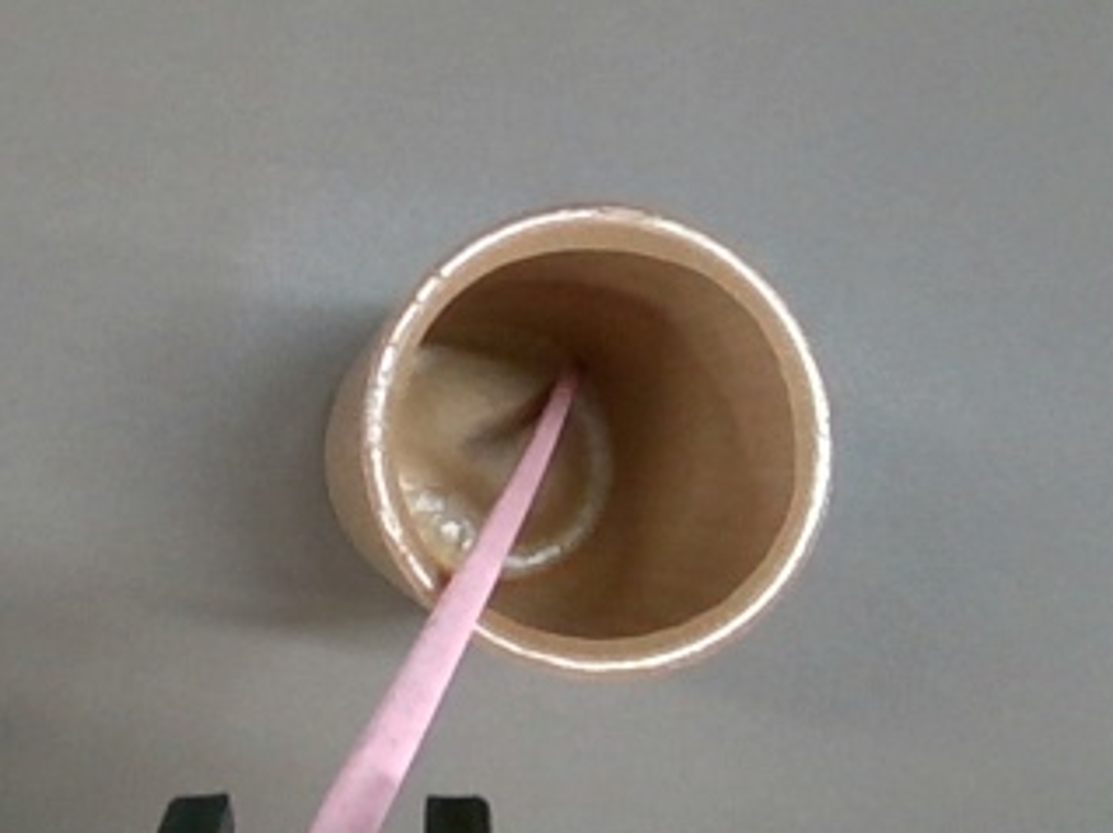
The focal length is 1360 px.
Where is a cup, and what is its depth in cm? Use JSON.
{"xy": [677, 512], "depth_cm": 27.1}
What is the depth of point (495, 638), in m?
0.213
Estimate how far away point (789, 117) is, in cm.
35.6
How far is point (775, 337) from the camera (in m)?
0.222
